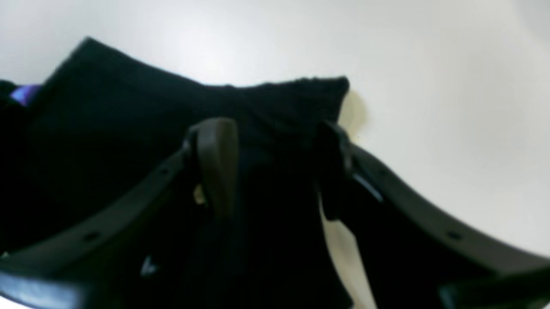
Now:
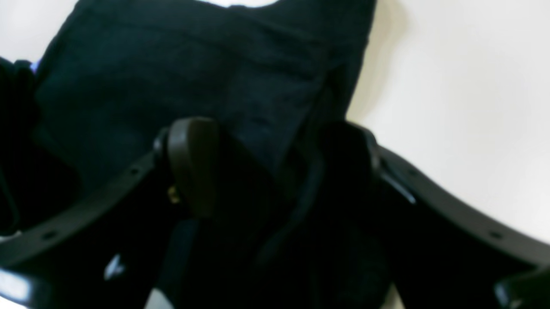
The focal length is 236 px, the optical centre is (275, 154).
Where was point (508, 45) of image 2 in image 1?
[408, 152]
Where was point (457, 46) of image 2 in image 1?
[377, 147]
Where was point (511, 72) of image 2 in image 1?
[408, 170]
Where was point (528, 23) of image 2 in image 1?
[420, 139]
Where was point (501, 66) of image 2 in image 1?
[402, 165]
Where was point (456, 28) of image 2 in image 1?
[377, 135]
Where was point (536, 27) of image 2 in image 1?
[424, 143]
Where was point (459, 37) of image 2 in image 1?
[379, 141]
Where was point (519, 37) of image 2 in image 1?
[414, 148]
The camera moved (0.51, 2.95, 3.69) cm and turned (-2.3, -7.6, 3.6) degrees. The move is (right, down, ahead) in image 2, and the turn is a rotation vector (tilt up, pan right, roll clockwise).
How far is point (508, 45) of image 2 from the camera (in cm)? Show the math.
In image 1: (408, 152)
Lens distortion: small
Without the rotation = (408, 152) rotated by (2.3, 7.6, -3.6) degrees = (452, 132)
Disparity in y = 132 - 45 = 87 px
Pixels from centre = 132 - 154 = -22 px
Depth = (focal length × move down - pixels from centre × move ahead) / disparity = (236 × 2.95 - (-22) × 3.69) / 87 = (696.2 - (-81.18)) / 87 = 777.38 / 87 = 8.9 cm
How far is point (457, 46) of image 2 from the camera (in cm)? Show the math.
In image 1: (377, 147)
Lens distortion: small
Without the rotation = (377, 147) rotated by (2.3, 7.6, -3.6) degrees = (416, 129)
Disparity in y = 129 - 46 = 83 px
Pixels from centre = 129 - 154 = -25 px
Depth = (focal length × move down - pixels from centre × move ahead) / disparity = (236 × 2.95 - (-25) × 3.69) / 83 = (696.2 - (-92.25)) / 83 = 788.45 / 83 = 9.5 cm
